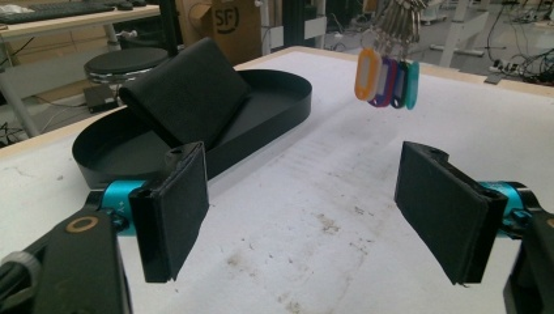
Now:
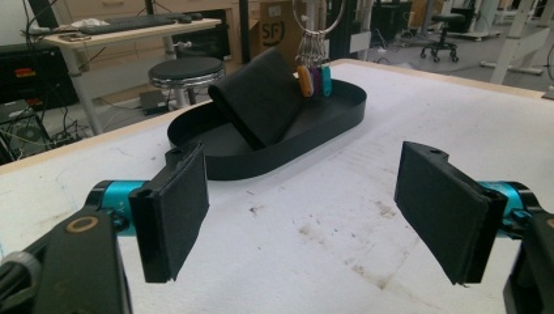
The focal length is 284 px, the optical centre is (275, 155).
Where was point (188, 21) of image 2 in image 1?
[129, 8]
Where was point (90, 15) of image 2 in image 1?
[9, 1]
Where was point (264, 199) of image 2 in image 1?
hidden
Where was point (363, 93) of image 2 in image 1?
[309, 85]
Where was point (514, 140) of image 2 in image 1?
[460, 130]
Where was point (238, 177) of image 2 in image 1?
hidden
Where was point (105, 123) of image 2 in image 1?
[43, 124]
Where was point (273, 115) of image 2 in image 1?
[207, 117]
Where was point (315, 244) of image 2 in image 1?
[245, 277]
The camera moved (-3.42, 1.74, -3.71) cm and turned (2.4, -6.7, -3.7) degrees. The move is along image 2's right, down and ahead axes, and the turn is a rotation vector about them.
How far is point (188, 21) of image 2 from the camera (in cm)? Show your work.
In image 1: (129, 8)
Lens distortion: small
Corrected for the turn = (129, 8) rotated by (-2.4, 6.7, 3.7) degrees = (180, 22)
Shift in x = 180 - 188 = -8 px, too small to triangulate
Depth by eye ≈ 148.2 cm
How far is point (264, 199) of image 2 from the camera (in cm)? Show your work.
In image 1: hidden, so can't triangulate
Depth by eye ≈ 26.4 cm
